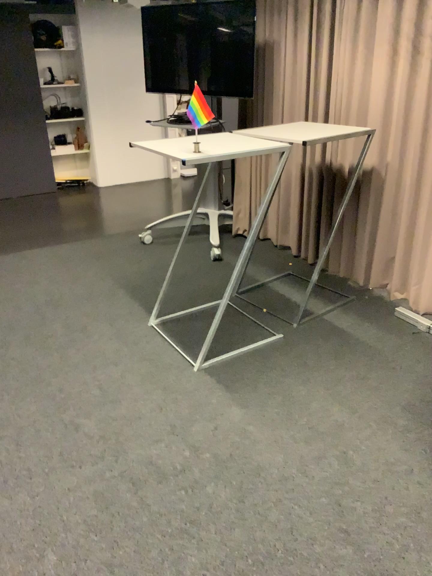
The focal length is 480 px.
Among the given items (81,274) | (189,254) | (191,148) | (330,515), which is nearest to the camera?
(330,515)

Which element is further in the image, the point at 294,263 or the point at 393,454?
the point at 294,263

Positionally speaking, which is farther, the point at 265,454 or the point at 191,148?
the point at 191,148

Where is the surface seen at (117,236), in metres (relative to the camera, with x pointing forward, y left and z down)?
(4.52, 0.92, -0.43)

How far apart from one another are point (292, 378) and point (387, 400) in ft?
1.51

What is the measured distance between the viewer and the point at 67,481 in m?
1.85

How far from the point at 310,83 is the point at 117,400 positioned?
2.50 m

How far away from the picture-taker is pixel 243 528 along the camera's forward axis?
1649 mm

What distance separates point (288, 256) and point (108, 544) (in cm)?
272

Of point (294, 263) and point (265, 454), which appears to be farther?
point (294, 263)

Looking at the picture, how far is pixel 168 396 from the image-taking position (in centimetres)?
234

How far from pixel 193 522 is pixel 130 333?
54.5 inches

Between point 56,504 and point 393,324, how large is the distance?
82.1 inches

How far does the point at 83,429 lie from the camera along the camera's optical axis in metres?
2.12

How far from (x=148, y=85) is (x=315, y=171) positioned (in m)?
1.68

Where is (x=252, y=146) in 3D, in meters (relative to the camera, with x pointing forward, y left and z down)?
(2.27, -0.17, -0.64)

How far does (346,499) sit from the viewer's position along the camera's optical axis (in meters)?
1.75

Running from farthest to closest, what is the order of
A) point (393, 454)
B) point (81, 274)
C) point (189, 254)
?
point (189, 254)
point (81, 274)
point (393, 454)

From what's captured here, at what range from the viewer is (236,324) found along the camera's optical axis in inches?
116

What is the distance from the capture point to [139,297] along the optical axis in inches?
130

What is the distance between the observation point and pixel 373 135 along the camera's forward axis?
3.01 meters

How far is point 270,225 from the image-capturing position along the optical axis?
160 inches

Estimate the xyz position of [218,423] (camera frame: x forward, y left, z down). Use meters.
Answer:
(2.15, -0.01, 0.63)
